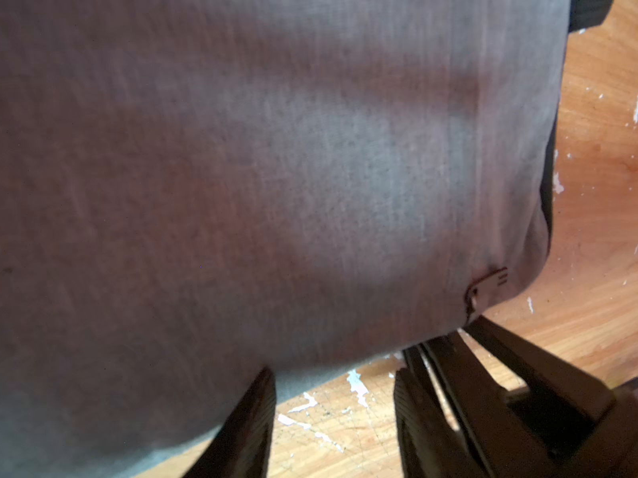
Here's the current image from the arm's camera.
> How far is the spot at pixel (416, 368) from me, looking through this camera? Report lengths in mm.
130 millimetres.
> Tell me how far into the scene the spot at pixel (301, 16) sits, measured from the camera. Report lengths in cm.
7.0 centimetres.
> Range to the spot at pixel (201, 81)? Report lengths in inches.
2.7 inches.
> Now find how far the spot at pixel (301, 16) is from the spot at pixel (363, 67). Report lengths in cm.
2.1 centimetres.
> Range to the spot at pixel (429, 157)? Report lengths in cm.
9.0 centimetres.
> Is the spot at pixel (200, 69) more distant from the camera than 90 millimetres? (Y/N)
N.
